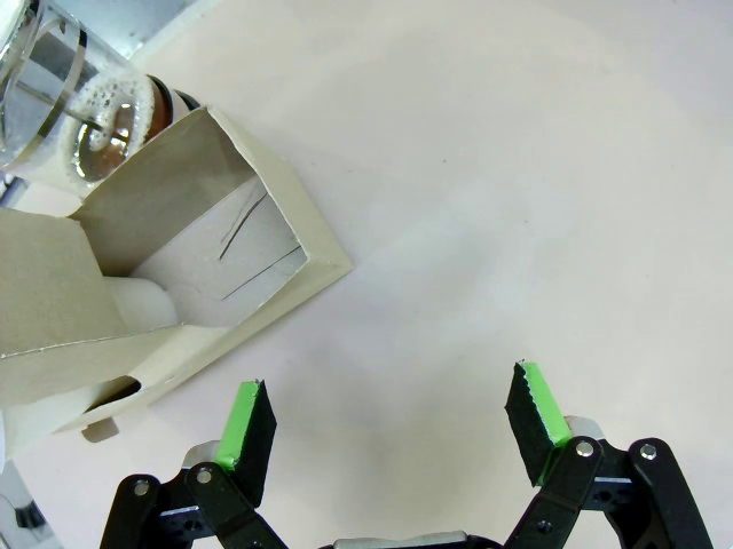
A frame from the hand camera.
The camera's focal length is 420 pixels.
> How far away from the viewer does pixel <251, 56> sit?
About 0.259 m from the camera.
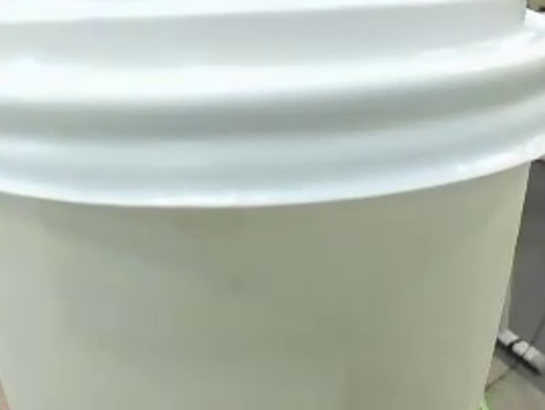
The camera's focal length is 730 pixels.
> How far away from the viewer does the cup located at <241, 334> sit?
About 0.066 m from the camera.
